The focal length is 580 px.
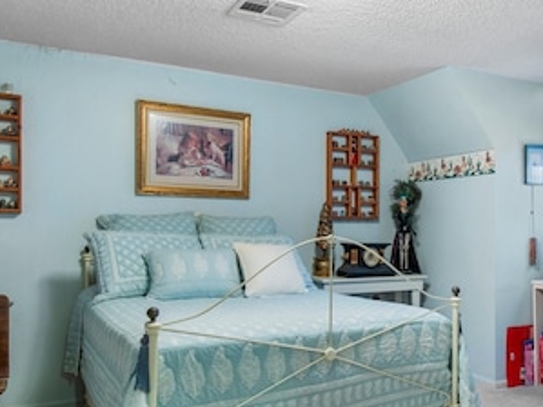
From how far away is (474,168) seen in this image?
4201 millimetres

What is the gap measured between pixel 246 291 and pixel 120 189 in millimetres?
1230

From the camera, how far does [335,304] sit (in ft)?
9.51

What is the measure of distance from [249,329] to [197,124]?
88.6 inches

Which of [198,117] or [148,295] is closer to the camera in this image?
[148,295]

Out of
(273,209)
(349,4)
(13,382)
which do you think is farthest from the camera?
(273,209)

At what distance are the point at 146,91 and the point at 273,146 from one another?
38.0 inches

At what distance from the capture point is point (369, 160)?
15.9 feet

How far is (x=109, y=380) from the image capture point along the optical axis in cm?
250

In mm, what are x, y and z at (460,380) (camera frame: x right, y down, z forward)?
(839, 789, 2457)

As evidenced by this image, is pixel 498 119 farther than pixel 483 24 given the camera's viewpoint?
Yes

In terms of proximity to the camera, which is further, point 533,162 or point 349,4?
point 533,162

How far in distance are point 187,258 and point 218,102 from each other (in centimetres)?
138

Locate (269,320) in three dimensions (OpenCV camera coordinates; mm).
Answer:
(1, 499, 2485)

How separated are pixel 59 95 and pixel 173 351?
2426 mm

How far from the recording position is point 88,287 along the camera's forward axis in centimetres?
379

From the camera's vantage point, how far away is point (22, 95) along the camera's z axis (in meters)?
3.86

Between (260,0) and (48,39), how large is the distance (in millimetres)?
1484

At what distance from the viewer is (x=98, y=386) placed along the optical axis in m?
2.75

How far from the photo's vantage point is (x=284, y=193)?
450 centimetres

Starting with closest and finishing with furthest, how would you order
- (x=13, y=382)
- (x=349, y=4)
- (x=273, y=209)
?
(x=349, y=4) → (x=13, y=382) → (x=273, y=209)

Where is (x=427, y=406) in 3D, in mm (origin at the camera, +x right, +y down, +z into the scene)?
(685, 890, 2443)

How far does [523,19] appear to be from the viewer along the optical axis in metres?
2.90
